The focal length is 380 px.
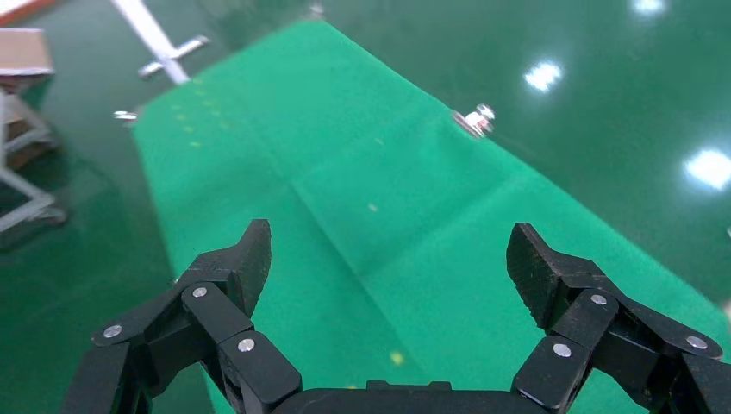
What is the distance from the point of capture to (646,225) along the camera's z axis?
49.3 cm

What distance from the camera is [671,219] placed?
0.49 m

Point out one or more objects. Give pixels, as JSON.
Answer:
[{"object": "small silver metal binder clip", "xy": [475, 121]}, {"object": "white metal frame leg", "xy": [26, 212]}]

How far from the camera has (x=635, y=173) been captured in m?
0.53

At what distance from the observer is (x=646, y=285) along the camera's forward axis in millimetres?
452

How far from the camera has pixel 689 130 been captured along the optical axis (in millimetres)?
535

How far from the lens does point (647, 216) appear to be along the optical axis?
49.7 centimetres
